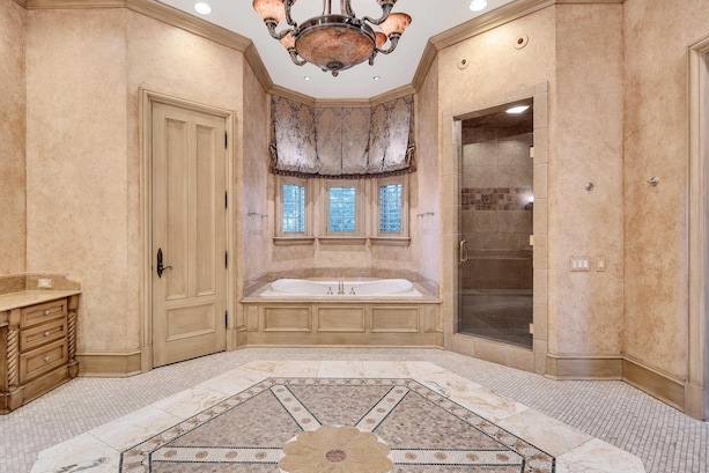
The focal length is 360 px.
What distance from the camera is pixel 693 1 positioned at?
2.55 metres

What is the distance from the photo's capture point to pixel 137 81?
10.7ft

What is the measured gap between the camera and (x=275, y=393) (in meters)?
2.84

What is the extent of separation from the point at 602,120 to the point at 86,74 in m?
4.49

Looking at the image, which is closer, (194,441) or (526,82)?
(194,441)

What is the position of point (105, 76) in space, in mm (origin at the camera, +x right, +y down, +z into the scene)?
(-2185, -1401, 3177)

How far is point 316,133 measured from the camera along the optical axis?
544cm

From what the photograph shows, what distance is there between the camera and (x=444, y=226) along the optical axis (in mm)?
3879

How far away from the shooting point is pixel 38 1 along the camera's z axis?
10.3ft

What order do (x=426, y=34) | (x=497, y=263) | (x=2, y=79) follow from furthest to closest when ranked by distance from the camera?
(x=497, y=263)
(x=426, y=34)
(x=2, y=79)

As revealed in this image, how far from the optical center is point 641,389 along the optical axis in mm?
2950

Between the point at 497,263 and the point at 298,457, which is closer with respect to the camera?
the point at 298,457

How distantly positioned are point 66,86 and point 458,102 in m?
3.63

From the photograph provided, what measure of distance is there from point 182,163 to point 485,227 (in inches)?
151

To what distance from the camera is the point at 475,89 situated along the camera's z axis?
3613 millimetres

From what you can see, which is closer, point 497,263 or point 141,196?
point 141,196

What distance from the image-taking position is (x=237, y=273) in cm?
391

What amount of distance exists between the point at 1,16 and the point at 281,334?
3.69m

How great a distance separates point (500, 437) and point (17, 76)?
4.65 meters

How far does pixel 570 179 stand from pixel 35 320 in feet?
14.7

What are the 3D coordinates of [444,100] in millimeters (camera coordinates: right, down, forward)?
(946, -1433, 3842)

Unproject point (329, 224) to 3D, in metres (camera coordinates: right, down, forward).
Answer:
(-0.39, -0.18, 5.59)

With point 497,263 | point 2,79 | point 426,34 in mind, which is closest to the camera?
point 2,79
